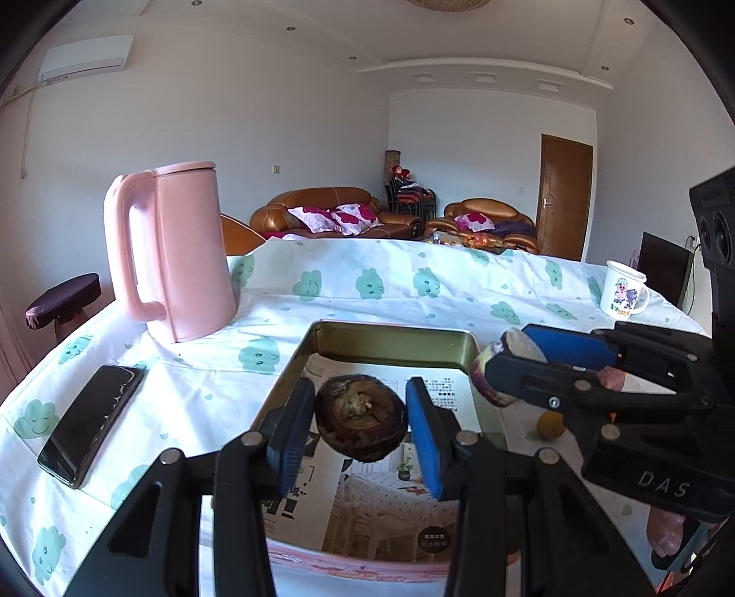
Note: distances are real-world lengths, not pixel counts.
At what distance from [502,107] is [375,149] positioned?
2.219 metres

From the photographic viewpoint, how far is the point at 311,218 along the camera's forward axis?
242.7cm

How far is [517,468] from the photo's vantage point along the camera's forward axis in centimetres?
6.4

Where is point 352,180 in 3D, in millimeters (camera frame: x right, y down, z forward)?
(-108, -1918, 3706)

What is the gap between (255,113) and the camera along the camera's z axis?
6.984 feet

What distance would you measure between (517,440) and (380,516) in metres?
0.122

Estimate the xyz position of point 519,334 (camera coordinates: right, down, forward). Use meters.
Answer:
(0.077, 0.010, 0.120)

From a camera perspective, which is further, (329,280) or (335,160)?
(335,160)

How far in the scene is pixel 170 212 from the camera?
24.4cm

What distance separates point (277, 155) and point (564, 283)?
2.946 m

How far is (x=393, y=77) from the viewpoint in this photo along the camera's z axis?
320.0cm

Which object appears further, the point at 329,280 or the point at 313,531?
the point at 329,280

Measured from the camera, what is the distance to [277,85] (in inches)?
85.64

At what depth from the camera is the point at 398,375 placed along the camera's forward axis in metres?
0.255

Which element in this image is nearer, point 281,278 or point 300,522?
point 300,522

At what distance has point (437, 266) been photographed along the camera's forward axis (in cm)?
45.7

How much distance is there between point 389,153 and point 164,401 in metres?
5.030

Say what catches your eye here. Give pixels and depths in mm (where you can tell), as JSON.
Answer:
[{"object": "open pink tin", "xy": [391, 342], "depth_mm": 262}, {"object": "black phone", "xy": [92, 423]}, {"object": "pink kettle", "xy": [170, 253], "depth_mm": 260}, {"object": "dark brown wrinkled fruit", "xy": [361, 423], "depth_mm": 102}, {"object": "white mug", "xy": [623, 296]}]
